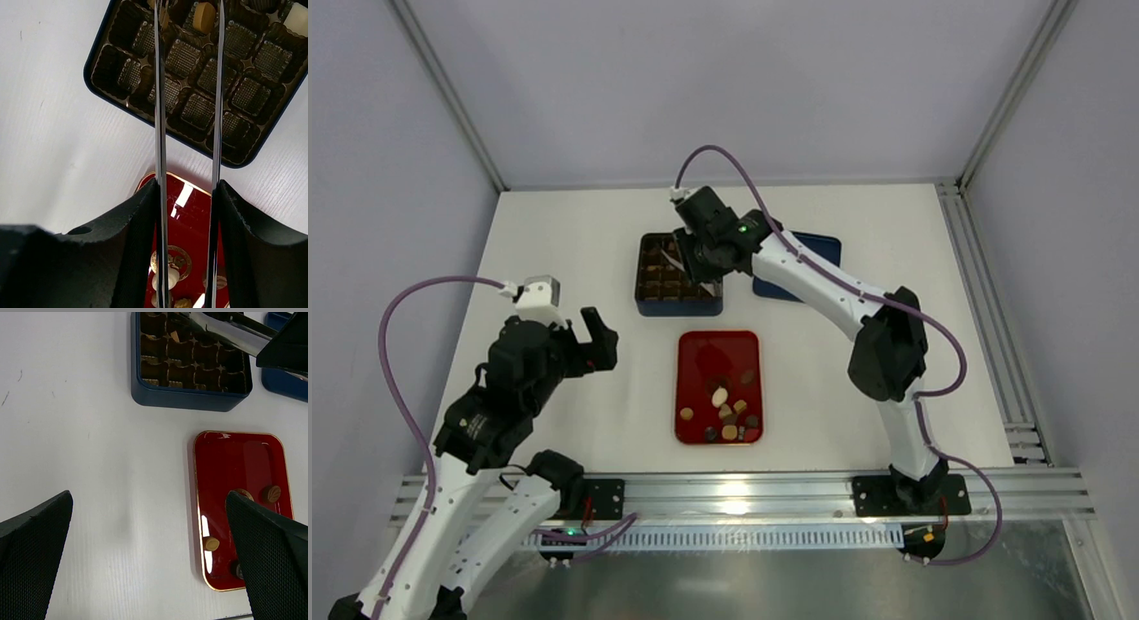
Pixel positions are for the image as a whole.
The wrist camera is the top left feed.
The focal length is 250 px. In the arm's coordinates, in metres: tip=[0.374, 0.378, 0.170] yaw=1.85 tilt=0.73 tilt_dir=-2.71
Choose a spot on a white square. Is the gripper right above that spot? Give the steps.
White square: at (302, 18)
Spot straight below the gripper: (202, 157)
Error right in the image ~ 0.089 m
Error up in the image ~ 0.128 m
Image right, in the arm's axes = (cos(yaw), sin(yaw)) = (cos(1.85), sin(1.85)) = (-0.276, 0.961)
Image up, in the arm's axes = (-sin(yaw), cos(yaw)) = (-0.961, -0.276)
Move = error right * image right + error up * image up = 0.089 * (-0.276, 0.961) + 0.128 * (-0.961, -0.276) = (-0.148, 0.050) m
Target = tip + move = (0.374, 0.378) + (-0.148, 0.050) = (0.226, 0.428) m
Length of the move = sqrt((-0.148)**2 + 0.050**2) = 0.156 m
Lined up (within 0.02 m)? 0.156 >= 0.02, so no
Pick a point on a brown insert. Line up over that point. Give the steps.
Brown insert: at (181, 83)
Spot straight below the gripper: (202, 157)
Error right in the image ~ -0.026 m
Error up in the image ~ 0.073 m
Image right, in the arm's axes = (cos(yaw), sin(yaw)) = (cos(1.85), sin(1.85)) = (-0.276, 0.961)
Image up, in the arm's axes = (-sin(yaw), cos(yaw)) = (-0.961, -0.276)
Move = error right * image right + error up * image up = -0.026 * (-0.276, 0.961) + 0.073 * (-0.961, -0.276) = (-0.063, -0.045) m
Target = tip + move = (0.374, 0.378) + (-0.063, -0.045) = (0.311, 0.333) m
Length of the move = sqrt((-0.063)**2 + (-0.045)**2) = 0.077 m
Lined up before the move (within 0.02 m)? 0.077 >= 0.02, so no
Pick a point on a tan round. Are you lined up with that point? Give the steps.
Tan round: at (204, 15)
Spot straight below the gripper: (202, 157)
Error right in the image ~ -0.001 m
Error up in the image ~ 0.134 m
Image right, in the arm's axes = (cos(yaw), sin(yaw)) = (cos(1.85), sin(1.85)) = (-0.276, 0.961)
Image up, in the arm's axes = (-sin(yaw), cos(yaw)) = (-0.961, -0.276)
Move = error right * image right + error up * image up = -0.001 * (-0.276, 0.961) + 0.134 * (-0.961, -0.276) = (-0.128, -0.038) m
Target = tip + move = (0.374, 0.378) + (-0.128, -0.038) = (0.246, 0.340) m
Length of the move = sqrt((-0.128)**2 + (-0.038)**2) = 0.134 m
Lined up (within 0.02 m)? 0.134 >= 0.02, so no
